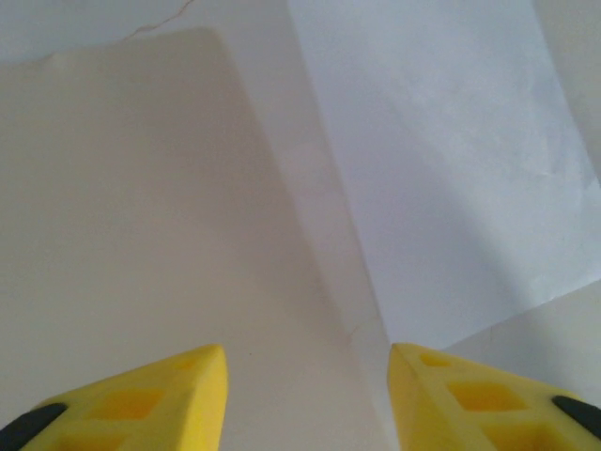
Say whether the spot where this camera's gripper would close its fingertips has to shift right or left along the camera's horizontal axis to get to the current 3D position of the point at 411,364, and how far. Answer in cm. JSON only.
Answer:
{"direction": "right", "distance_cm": 2.2}

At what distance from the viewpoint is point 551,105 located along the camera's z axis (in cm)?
29.2

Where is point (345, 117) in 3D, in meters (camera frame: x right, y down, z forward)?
(0.028, -0.069, 0.237)

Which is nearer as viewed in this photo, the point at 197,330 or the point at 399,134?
the point at 197,330

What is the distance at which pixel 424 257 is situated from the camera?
9.41 inches

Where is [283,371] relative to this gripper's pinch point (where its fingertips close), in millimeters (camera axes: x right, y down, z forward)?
(-11, 46, 109)

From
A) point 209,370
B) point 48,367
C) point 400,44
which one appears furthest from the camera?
point 400,44

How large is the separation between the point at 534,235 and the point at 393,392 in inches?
9.25

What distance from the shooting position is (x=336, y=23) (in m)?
0.245

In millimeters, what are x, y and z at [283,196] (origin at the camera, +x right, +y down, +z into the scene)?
(-10, -16, 217)

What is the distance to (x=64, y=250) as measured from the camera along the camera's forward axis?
0.180 meters

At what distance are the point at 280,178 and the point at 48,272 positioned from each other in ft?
0.419

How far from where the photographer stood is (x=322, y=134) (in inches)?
9.06

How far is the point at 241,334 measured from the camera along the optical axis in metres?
0.199

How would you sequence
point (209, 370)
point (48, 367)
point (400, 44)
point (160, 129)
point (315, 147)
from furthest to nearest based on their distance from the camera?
point (400, 44) → point (315, 147) → point (160, 129) → point (48, 367) → point (209, 370)

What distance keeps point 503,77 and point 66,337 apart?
1.097 ft

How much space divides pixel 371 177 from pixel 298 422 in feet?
0.493

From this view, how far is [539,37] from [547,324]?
229 millimetres

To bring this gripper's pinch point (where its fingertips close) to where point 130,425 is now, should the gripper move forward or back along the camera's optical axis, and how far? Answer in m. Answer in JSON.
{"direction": "back", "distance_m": 0.035}

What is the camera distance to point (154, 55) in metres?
0.207

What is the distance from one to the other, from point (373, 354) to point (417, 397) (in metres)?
0.155

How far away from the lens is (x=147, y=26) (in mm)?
209

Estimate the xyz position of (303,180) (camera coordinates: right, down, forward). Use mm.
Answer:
(2, -26, 222)

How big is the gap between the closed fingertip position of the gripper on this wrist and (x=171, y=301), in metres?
0.119

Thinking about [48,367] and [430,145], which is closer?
[48,367]

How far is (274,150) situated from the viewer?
0.720 feet
